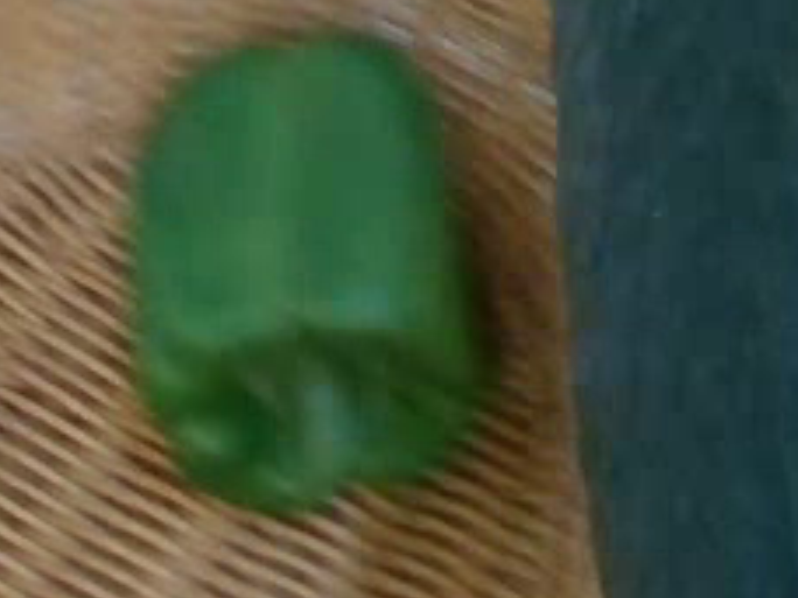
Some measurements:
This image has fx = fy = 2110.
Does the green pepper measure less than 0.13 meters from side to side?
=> yep
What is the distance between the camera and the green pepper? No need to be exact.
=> approximately 0.37 meters
